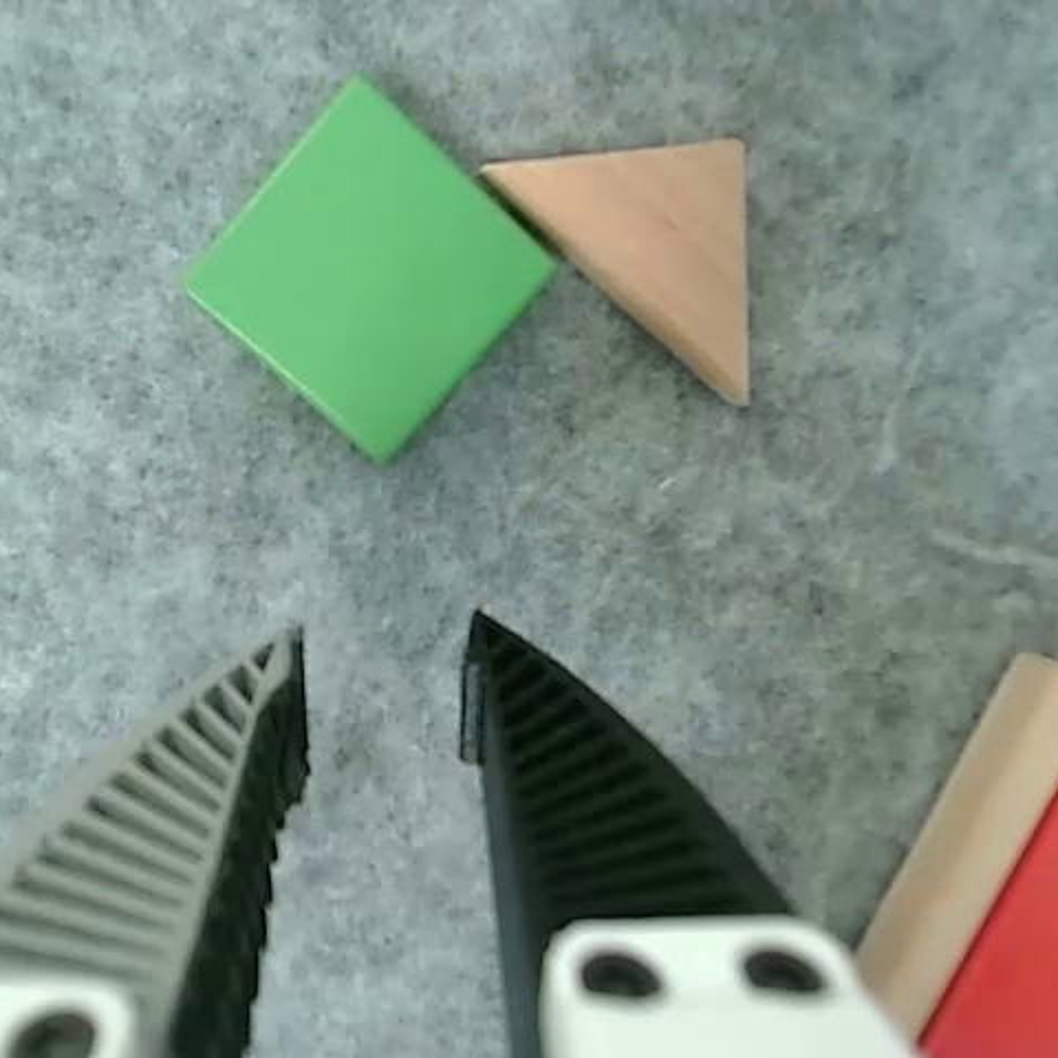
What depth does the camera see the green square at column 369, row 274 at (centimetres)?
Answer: 12.7 centimetres
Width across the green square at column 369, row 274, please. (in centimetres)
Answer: 3.4 centimetres
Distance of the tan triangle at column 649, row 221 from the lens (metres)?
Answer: 0.130 metres
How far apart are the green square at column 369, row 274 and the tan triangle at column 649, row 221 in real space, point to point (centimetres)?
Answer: 3.7 centimetres
